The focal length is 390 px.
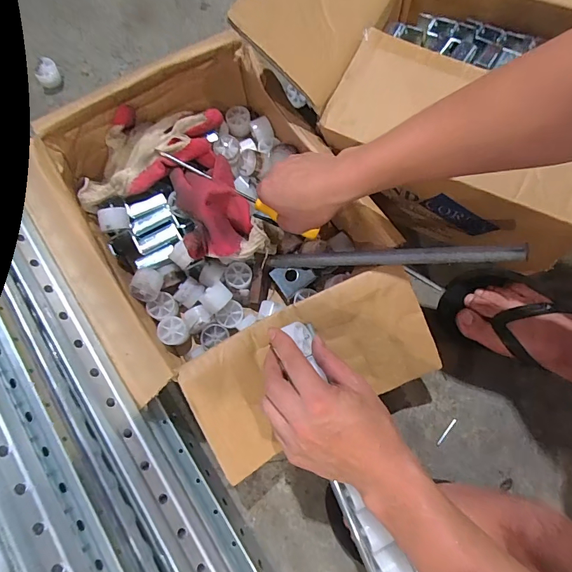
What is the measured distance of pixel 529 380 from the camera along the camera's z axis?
0.494m

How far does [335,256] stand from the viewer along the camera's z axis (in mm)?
439

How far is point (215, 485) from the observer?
43.0 centimetres

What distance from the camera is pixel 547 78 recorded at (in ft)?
0.790

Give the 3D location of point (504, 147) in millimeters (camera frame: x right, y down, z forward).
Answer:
(157, -100, 279)

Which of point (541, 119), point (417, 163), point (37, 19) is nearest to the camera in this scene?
point (541, 119)

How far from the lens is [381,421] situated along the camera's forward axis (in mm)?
308

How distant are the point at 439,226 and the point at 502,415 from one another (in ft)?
0.809

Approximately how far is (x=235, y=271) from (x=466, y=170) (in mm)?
289

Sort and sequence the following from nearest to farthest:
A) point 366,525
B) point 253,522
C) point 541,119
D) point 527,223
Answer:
point 541,119 → point 366,525 → point 527,223 → point 253,522

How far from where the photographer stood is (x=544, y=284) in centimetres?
53.6

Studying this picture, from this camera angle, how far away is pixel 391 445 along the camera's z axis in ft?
0.995

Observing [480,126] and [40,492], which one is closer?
[480,126]

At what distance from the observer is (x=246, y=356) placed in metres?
0.400

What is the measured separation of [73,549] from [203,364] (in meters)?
0.186

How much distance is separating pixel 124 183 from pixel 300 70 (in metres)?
0.252

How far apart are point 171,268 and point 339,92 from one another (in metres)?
0.285

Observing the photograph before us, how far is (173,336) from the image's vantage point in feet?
1.560

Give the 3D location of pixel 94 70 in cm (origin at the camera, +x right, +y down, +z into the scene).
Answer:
(-31.5, -35.4, 63.8)

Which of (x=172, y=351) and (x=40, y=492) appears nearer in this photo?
(x=40, y=492)

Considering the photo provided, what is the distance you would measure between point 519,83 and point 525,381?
0.382 metres

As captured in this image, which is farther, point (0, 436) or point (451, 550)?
point (0, 436)

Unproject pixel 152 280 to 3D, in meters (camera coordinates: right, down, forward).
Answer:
(-0.159, -0.006, 0.461)
